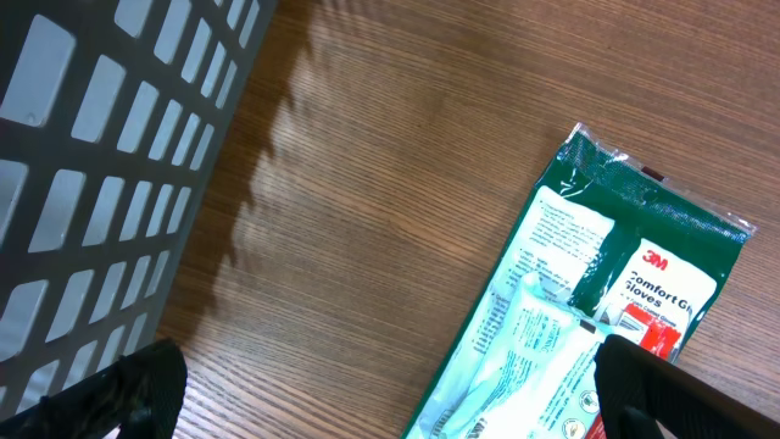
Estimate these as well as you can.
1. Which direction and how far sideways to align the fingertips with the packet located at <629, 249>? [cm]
Right by 15.3 cm.
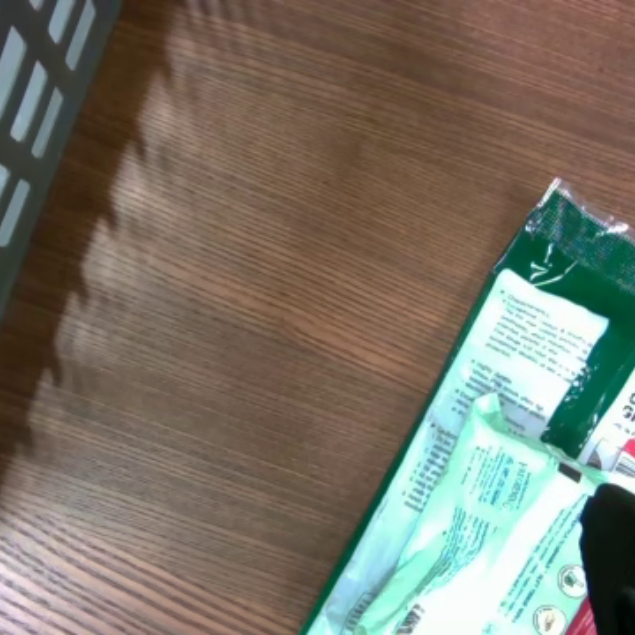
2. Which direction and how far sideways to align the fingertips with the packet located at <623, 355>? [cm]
Right by 15.0 cm.
